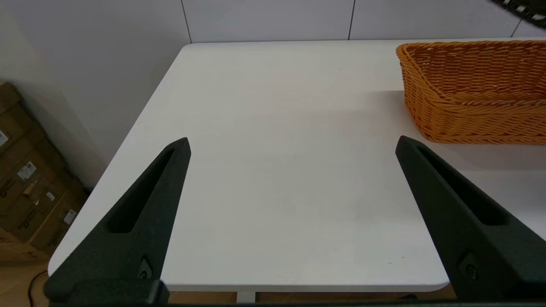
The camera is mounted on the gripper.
Query: Of point (393, 192) and point (51, 225), which has the smaller depth?
Result: Point (393, 192).
Query: Of point (147, 44) and point (211, 90), which has the smaller depth?
Result: Point (211, 90).
Query: Of point (84, 178) and point (516, 267), which has the smaller depth?
Result: Point (516, 267).
Query: Tell me the distance from the viewpoint to point (178, 61). [cm] No need to be exact.
Result: About 61cm.
Query: Estimate the true distance between point (84, 178) and point (393, 192). [cm] No need to be exact.
Result: About 132cm.
Query: what's the real distance point (178, 61) to point (211, 90)
[cm] No need to be exact.
Result: About 15cm.
